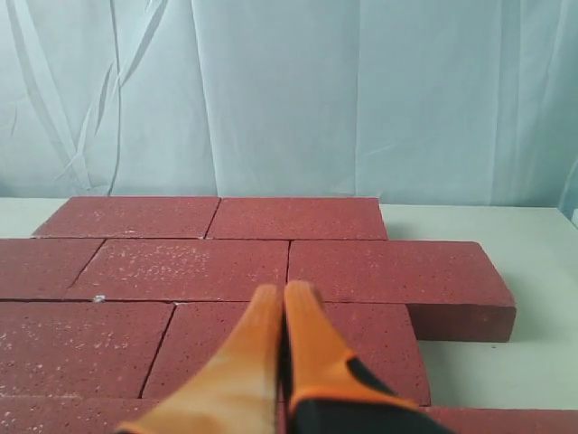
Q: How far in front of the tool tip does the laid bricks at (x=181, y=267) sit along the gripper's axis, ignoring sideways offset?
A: 367 mm
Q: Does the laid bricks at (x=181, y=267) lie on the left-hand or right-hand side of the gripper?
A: Left
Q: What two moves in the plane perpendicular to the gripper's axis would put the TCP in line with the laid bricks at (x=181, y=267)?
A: 122 mm left, 190 mm down
